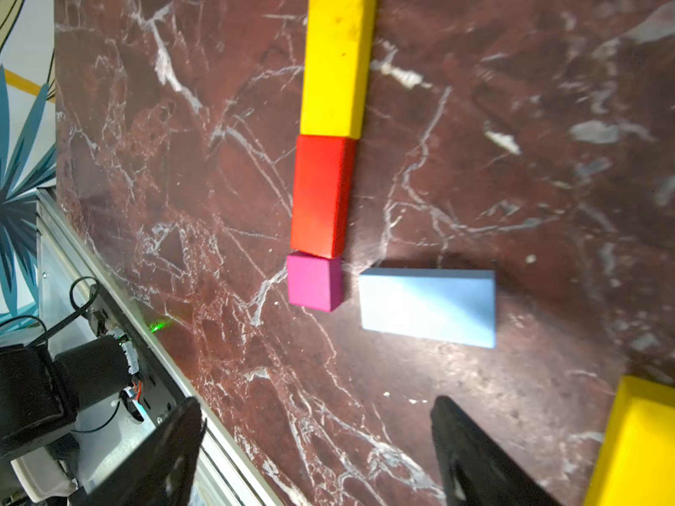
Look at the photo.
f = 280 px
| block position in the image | (427, 306) |
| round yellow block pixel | no round yellow block visible |
